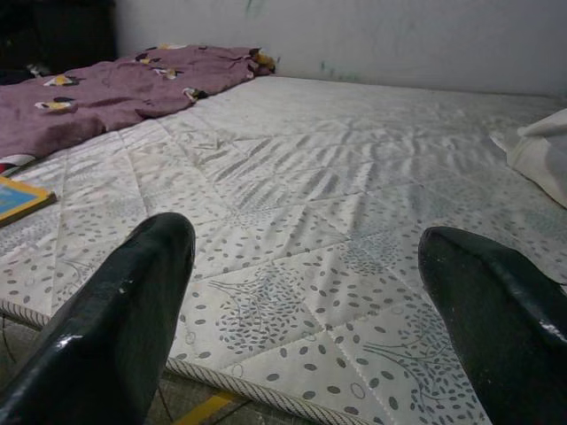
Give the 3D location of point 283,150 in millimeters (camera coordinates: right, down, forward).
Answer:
(-2, -116, 680)

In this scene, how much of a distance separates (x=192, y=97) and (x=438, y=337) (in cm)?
92.5

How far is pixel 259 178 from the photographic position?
55.8 centimetres

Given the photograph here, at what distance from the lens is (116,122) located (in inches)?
30.25

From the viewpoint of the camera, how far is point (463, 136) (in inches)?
31.57

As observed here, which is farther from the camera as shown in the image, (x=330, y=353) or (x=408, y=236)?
(x=408, y=236)

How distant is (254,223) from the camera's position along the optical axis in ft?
1.429

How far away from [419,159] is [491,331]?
2.085 ft

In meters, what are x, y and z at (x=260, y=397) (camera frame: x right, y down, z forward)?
(-0.016, 0.122, 0.235)

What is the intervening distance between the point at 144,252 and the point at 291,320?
0.242 m

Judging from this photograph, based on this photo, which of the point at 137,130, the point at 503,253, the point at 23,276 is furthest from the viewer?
the point at 137,130

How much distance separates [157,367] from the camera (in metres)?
0.077

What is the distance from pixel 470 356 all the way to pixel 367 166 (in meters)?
0.564

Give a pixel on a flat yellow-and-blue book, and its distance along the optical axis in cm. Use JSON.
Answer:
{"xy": [22, 196], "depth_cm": 47.6}

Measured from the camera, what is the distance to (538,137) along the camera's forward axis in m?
0.576

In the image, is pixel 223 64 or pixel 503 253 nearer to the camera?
pixel 503 253

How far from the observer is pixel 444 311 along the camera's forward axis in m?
0.089

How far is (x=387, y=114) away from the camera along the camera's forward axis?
0.950 meters
